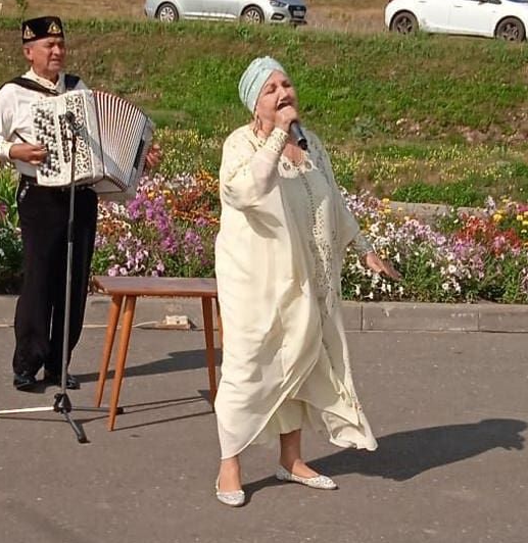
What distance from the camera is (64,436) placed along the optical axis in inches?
281

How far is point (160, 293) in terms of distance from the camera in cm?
724

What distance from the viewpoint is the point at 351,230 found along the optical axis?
639cm

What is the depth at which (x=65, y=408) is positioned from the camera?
736 centimetres

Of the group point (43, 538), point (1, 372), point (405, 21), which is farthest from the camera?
point (405, 21)

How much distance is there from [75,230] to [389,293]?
337cm

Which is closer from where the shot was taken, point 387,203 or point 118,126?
point 118,126

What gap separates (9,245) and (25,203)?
2.56 metres

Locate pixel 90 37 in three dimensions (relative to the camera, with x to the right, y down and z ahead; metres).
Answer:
(-3.44, -4.65, 29.49)

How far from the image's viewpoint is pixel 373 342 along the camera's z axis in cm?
989

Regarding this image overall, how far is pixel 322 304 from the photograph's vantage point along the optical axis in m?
6.19

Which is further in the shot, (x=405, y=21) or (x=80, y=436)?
(x=405, y=21)

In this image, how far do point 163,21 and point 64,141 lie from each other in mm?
23450

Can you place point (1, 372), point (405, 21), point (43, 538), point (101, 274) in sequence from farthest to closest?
1. point (405, 21)
2. point (101, 274)
3. point (1, 372)
4. point (43, 538)

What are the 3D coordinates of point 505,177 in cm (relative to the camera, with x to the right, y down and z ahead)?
(262, -103, 1614)

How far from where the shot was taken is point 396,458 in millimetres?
7007

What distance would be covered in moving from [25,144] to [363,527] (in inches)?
113

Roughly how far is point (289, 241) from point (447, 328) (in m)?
4.63

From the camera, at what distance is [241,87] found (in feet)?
19.6

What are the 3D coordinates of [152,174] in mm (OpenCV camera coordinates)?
(-1029, -902, 13751)

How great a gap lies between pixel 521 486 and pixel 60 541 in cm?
217

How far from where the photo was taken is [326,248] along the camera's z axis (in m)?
6.20

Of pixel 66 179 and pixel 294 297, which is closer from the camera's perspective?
pixel 294 297
